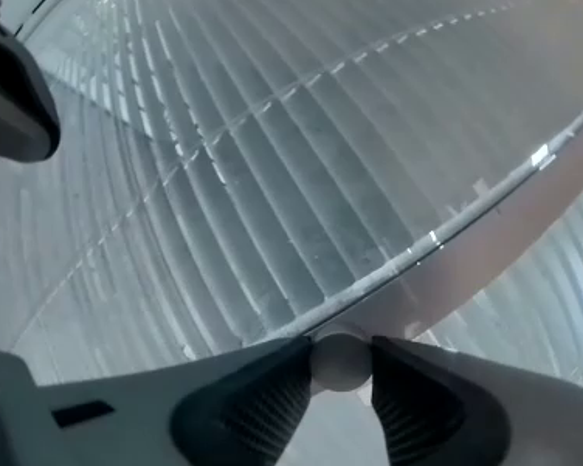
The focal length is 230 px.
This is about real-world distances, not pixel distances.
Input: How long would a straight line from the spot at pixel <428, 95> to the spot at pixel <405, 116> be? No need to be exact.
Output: 3 centimetres
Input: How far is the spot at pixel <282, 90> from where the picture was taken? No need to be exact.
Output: 18 centimetres
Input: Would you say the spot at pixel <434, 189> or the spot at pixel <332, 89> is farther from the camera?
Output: the spot at pixel <332, 89>
